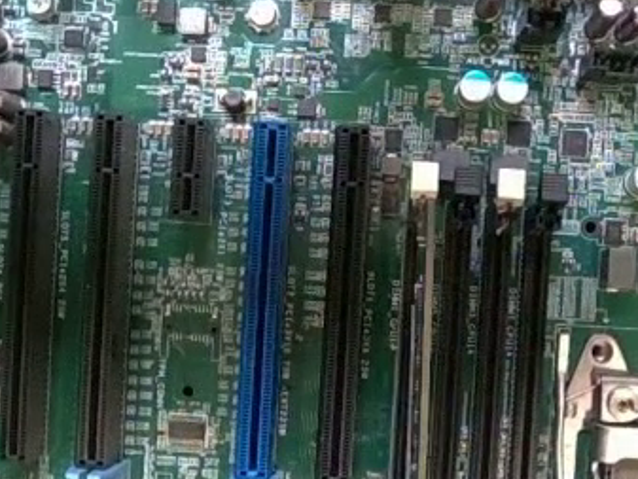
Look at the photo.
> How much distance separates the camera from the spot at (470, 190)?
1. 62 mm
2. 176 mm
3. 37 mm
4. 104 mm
2
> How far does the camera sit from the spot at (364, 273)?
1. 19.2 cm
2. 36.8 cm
1
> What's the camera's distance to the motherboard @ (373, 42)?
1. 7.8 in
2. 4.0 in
1
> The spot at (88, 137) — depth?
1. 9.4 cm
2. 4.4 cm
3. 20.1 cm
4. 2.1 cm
3
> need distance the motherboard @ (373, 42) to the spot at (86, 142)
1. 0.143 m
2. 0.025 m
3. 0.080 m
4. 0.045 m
3
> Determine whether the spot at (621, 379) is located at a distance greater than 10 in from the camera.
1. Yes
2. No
2
